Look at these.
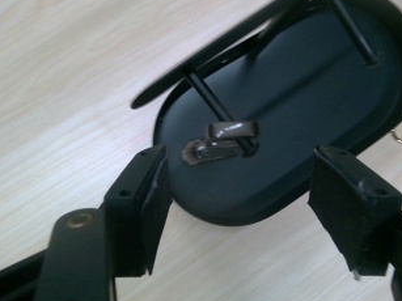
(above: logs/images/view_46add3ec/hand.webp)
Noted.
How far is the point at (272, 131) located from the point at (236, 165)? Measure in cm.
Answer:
5.2
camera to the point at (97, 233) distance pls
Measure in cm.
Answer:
6.2
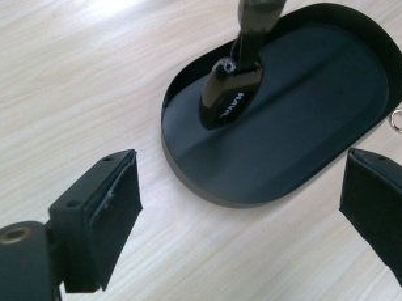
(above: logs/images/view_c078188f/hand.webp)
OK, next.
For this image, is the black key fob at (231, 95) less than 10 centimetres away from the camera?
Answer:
No.
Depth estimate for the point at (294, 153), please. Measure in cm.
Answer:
28.2
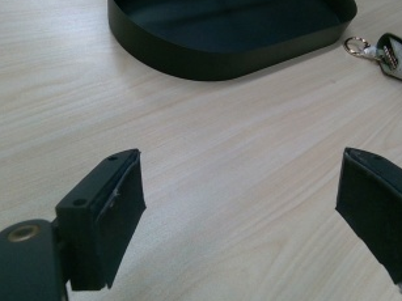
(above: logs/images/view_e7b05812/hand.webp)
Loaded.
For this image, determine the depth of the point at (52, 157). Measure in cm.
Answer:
16.7
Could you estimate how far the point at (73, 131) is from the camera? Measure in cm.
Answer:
18.0
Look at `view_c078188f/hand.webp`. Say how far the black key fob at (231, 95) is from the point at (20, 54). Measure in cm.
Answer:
22.2
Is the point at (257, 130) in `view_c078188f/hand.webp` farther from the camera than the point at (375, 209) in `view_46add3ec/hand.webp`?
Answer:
Yes.
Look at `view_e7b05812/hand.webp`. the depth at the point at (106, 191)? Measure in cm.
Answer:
7.4
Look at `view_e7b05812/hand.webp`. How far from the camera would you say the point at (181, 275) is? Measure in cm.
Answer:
14.7
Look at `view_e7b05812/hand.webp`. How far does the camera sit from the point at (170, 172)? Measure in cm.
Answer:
17.9
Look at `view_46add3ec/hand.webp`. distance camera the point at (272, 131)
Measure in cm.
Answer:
29.2
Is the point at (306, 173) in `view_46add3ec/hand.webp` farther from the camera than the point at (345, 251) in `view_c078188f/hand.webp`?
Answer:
Yes.
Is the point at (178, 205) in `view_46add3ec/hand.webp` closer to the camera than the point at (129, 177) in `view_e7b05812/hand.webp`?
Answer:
No.
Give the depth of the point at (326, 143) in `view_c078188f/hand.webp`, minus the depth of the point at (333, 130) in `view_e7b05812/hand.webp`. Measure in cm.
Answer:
5.6
